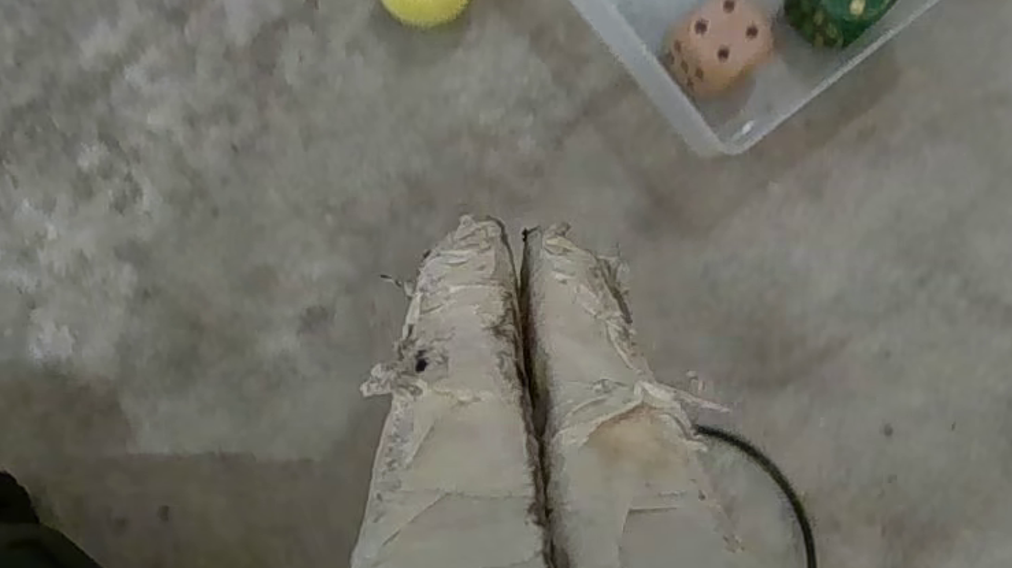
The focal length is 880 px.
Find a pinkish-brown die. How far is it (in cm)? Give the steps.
Location: (718, 41)
Opposite edges: (692, 11), (744, 76)
Size in pixels = sqrt((744 - 692)^2 + (76 - 11)^2) = 83 px
Real size: about 5.1 cm
Depth = focal length * real size / size in pixels = 880 * 5.1 / 83 = 54.1 cm
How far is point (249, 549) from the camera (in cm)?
59.4
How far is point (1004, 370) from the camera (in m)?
0.57
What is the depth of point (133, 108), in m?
0.60
